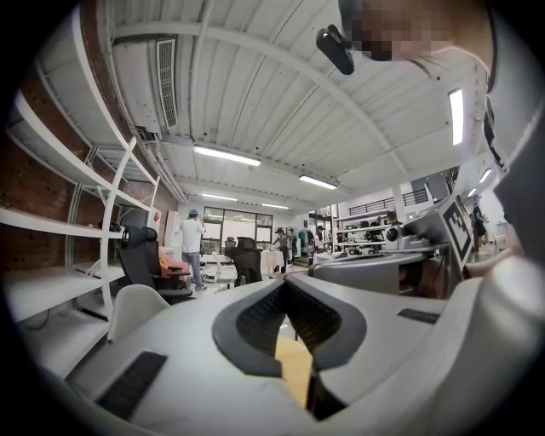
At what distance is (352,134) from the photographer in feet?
6.033

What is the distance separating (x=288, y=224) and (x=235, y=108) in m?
4.178

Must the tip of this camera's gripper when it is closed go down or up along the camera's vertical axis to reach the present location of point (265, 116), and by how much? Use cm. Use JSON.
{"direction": "up", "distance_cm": 148.9}

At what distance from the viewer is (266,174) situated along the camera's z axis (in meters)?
3.271

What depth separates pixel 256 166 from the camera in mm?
2913

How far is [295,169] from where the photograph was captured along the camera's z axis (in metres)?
2.944

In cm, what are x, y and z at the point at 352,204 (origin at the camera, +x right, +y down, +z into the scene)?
(334.4, -43.2, 548.4)

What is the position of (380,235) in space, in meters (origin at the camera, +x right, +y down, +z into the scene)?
(2.754, 0.594, 3.012)

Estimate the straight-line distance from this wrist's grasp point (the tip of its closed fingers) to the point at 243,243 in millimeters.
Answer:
1548

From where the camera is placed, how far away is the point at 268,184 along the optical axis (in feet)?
12.686

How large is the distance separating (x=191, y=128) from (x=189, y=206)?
11.705ft

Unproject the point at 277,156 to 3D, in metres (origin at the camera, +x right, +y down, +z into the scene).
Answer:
(-0.074, -1.214, 2.546)

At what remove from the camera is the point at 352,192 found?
12.824ft

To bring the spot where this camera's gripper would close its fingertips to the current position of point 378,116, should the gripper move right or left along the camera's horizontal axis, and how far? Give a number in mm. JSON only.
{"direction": "right", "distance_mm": 1441}

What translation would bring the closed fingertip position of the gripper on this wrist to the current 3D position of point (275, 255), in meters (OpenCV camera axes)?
(-0.162, 1.191, 3.587)

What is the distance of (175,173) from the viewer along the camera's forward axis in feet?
9.595

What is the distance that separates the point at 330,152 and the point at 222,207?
13.401ft

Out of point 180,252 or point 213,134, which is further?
point 180,252

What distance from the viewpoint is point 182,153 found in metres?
2.209

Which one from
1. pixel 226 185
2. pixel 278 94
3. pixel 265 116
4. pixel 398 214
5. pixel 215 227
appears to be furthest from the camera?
pixel 215 227

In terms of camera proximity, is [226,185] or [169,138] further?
[226,185]

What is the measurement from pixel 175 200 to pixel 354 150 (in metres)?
5.652

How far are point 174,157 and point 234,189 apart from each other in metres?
1.979

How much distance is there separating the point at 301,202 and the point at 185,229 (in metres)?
3.955

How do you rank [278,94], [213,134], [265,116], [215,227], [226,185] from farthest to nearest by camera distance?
[215,227] > [226,185] > [213,134] > [265,116] > [278,94]

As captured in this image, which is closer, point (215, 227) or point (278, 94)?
point (278, 94)

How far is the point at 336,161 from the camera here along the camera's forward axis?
2.620 metres
